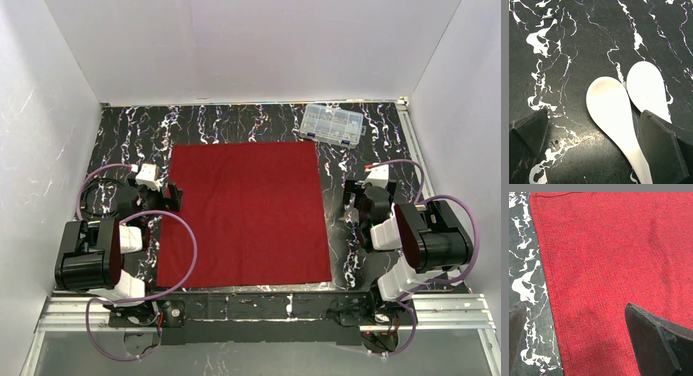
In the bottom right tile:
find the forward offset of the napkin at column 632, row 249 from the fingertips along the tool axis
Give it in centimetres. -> 11 centimetres forward.
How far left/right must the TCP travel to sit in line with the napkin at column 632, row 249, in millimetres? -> Should be 80 millimetres right.
